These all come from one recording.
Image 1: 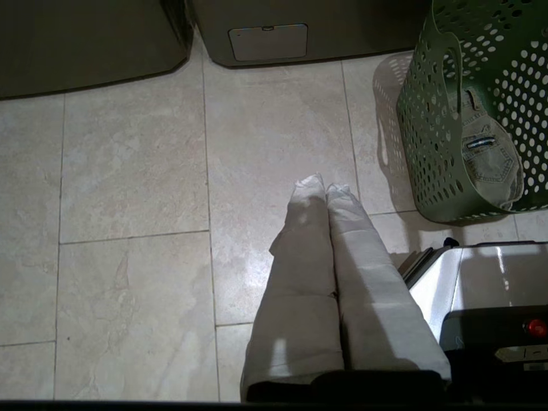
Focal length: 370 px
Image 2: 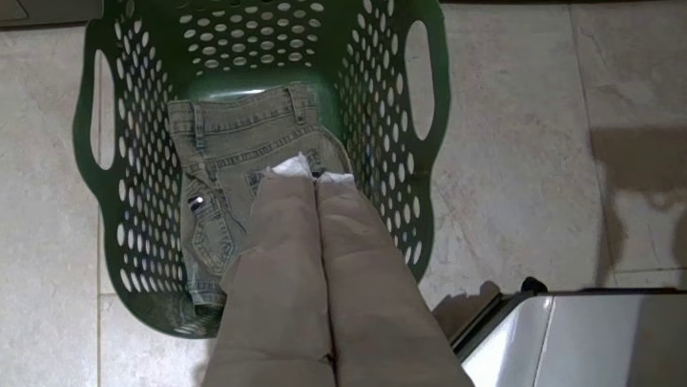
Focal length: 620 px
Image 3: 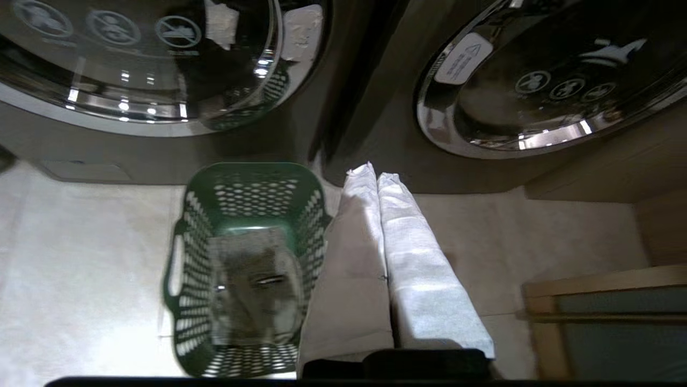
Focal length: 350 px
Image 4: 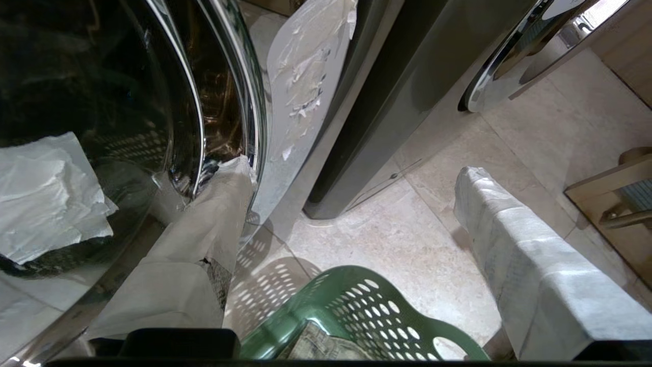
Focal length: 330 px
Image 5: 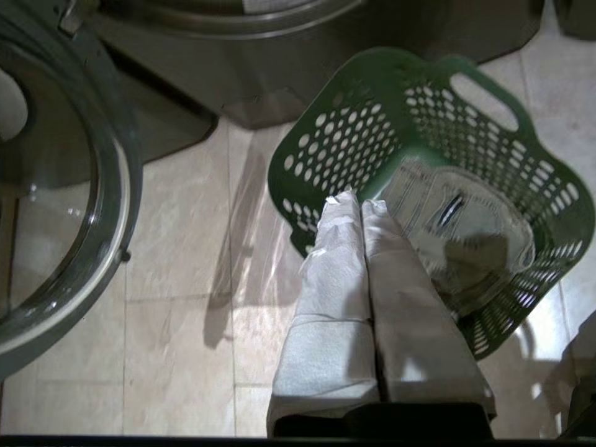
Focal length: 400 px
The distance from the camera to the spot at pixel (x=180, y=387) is 95.6cm.
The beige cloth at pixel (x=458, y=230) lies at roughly 67.8cm from the camera.
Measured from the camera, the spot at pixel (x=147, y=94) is 81.7cm away.
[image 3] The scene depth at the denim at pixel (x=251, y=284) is 84.2cm.
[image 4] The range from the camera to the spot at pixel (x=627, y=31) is 103.0cm.
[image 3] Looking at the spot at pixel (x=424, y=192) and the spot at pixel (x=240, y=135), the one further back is the spot at pixel (x=424, y=192).
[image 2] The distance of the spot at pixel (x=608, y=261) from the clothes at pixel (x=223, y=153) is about 51.3cm.
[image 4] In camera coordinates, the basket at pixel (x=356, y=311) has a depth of 51.6cm.
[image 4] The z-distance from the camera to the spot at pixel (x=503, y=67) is 33.7cm.
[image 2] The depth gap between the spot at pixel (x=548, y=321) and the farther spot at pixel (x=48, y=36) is 26.9cm.
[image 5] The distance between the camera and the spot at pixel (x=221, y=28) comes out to 60.6cm.
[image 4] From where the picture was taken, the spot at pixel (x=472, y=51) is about 27.4cm away.
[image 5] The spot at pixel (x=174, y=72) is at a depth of 69.9cm.
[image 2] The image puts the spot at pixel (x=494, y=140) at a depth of 86.8cm.
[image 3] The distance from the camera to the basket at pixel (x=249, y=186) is 77.6cm.
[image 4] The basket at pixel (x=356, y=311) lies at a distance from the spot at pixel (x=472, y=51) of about 39.8cm.
